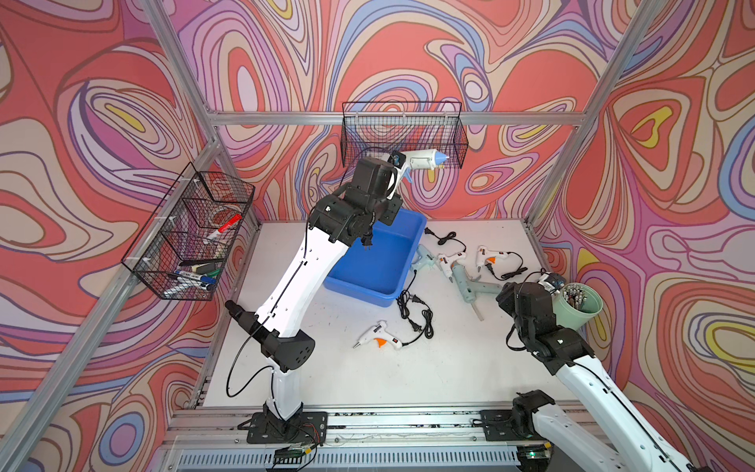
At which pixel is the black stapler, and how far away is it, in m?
(233, 309), 0.926 m
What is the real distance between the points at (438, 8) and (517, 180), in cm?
65.0
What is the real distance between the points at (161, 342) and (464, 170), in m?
1.096
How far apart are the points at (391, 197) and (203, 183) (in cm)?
60.0
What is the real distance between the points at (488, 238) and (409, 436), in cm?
78.5
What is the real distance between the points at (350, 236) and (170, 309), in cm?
62.2
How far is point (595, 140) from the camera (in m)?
0.904
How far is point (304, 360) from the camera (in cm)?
51.9
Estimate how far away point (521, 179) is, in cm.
112.0
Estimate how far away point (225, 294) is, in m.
1.039
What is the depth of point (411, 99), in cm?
90.4
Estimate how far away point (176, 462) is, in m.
0.706
